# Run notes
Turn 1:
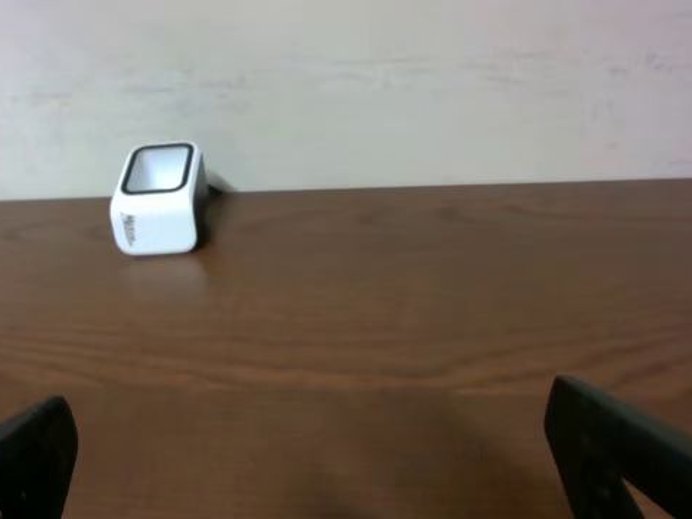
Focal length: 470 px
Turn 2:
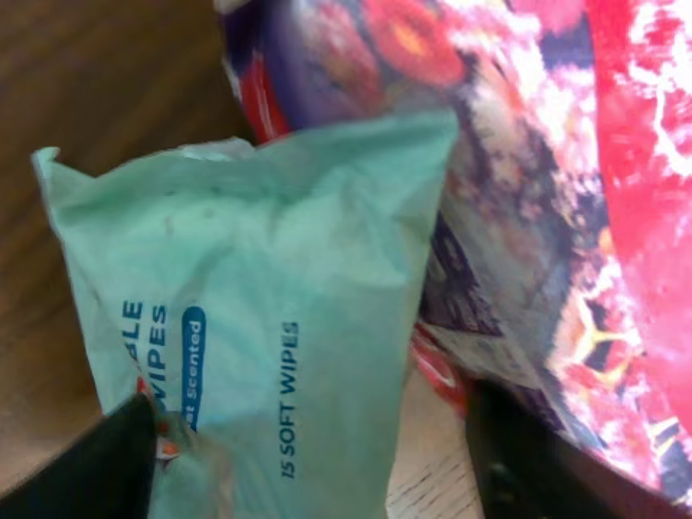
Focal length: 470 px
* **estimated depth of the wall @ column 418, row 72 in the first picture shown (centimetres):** 53.8
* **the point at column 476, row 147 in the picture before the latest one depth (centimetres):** 58.3
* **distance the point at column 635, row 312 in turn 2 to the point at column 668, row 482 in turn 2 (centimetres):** 3.0
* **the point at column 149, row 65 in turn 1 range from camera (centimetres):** 53.5
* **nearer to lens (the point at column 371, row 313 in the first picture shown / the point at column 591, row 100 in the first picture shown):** point at column 371, row 313 in the first picture shown
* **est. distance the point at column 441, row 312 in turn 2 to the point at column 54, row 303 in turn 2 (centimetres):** 8.4
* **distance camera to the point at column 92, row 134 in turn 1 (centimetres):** 58.1
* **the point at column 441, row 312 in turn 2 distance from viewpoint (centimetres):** 8.2
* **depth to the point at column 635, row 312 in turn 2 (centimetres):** 7.2
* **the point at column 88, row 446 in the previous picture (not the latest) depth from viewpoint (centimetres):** 28.1
